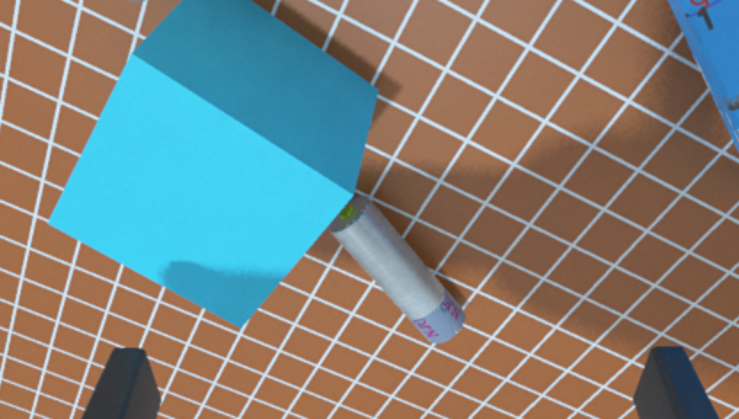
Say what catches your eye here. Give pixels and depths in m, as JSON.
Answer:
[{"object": "battery", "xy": [397, 269], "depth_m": 0.200}, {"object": "block", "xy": [218, 153], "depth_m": 0.143}]

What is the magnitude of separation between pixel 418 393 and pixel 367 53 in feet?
0.411

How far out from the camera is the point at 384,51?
7.03 inches

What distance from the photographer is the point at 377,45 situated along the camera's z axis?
178mm

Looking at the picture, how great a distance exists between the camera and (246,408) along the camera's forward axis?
0.263 metres

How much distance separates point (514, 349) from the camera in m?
0.231

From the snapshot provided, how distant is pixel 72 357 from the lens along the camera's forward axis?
0.846ft

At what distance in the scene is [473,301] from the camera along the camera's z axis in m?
0.221

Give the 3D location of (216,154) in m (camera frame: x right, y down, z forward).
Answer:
(-0.030, -0.011, 0.143)

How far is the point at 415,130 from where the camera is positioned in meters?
0.190

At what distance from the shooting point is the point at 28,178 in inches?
8.41

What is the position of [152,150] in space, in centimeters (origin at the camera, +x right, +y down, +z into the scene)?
(-4.3, -1.2, 14.4)
